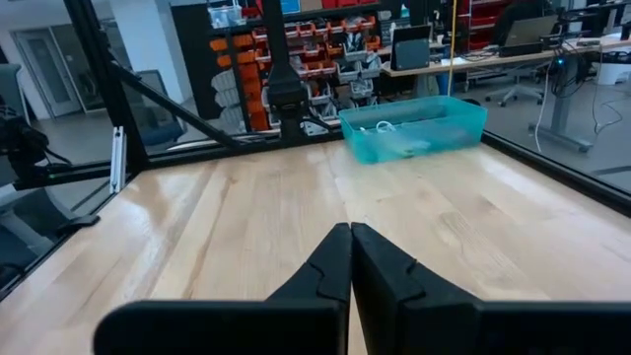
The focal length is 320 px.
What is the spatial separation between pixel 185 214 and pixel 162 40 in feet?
16.582

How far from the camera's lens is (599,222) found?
356 millimetres

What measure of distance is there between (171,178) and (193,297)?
15.59 inches

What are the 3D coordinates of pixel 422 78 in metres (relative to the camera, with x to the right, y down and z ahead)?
(0.901, -0.871, 2.710)

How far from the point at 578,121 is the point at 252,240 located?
154.54 inches

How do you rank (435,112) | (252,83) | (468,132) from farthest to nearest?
(252,83)
(435,112)
(468,132)

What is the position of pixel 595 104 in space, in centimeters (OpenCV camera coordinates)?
(319.5, -87.2, 359.7)

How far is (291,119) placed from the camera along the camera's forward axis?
73.8cm

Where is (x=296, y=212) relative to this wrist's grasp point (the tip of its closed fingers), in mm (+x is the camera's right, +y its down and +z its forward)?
(-41, 29, 361)

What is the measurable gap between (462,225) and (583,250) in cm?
11.6

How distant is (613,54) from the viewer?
2608 mm

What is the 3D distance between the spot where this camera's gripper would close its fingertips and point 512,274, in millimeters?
274

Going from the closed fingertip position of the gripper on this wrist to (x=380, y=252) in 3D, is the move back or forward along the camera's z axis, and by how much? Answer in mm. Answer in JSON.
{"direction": "back", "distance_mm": 30}

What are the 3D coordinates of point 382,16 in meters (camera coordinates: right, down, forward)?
(0.530, -1.340, 2.582)

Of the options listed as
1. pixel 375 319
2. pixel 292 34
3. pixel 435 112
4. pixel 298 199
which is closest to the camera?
pixel 375 319

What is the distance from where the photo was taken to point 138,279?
1.225 feet

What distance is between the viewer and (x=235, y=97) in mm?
3002

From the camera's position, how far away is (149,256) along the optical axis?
16.26 inches

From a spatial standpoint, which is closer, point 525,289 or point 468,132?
point 525,289

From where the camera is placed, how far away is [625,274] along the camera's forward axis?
28.6 cm

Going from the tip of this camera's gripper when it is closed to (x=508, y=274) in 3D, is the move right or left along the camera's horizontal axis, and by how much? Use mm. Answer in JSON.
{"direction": "right", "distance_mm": 175}

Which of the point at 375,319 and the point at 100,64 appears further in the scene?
the point at 100,64

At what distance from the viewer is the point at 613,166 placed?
2.321 metres

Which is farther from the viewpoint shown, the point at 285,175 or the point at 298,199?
the point at 285,175

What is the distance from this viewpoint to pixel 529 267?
0.309 m

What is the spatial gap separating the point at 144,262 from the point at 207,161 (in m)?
0.372

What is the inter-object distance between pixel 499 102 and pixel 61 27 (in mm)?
6137
